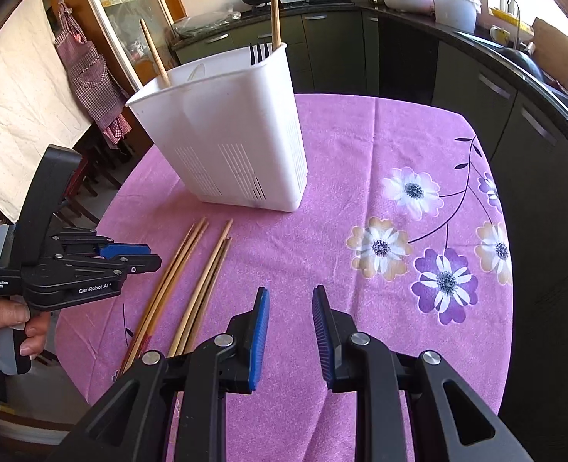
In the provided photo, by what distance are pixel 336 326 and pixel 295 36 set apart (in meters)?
1.703

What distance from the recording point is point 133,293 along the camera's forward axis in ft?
0.779

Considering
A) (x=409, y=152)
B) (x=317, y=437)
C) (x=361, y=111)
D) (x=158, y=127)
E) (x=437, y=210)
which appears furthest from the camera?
(x=361, y=111)

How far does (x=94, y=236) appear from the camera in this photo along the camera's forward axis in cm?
18.4

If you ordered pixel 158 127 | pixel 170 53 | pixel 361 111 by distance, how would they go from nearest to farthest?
pixel 158 127
pixel 361 111
pixel 170 53

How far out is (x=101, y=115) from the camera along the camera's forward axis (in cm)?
86.6

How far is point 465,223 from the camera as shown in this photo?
0.196 m

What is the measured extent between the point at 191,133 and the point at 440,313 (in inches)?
10.16

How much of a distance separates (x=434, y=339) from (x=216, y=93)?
246mm

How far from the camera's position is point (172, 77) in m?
0.185

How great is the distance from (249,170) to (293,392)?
0.190m

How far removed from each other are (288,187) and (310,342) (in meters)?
0.135

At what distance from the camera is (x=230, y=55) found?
15.9 centimetres

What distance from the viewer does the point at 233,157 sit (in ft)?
0.626

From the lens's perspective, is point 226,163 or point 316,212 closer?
point 226,163

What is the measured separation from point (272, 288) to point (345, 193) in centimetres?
12.6

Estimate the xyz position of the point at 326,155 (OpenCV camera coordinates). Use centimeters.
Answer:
(5.3, -9.4, 28.4)

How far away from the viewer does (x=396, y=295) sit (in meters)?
0.180

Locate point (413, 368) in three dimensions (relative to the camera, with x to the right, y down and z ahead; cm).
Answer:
(4.6, 4.8, 6.5)

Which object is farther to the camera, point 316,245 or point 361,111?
point 361,111

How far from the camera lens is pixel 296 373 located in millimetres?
165

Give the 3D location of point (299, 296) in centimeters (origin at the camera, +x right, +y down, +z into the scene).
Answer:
(1.4, 5.7, 20.0)

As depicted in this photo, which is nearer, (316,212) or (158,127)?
(158,127)
